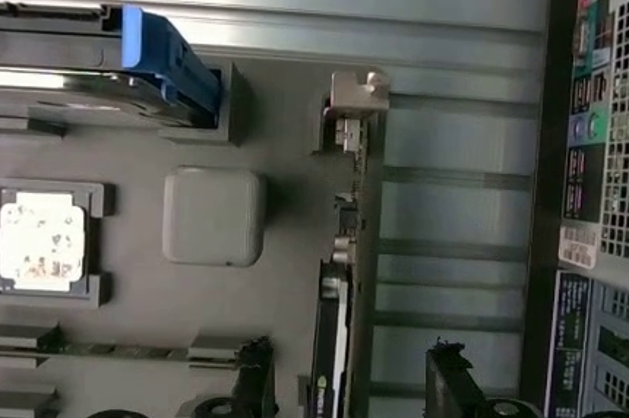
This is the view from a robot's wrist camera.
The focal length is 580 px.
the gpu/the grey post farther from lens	the gpu
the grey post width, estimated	3 centimeters
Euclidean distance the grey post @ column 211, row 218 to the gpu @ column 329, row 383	10 centimeters
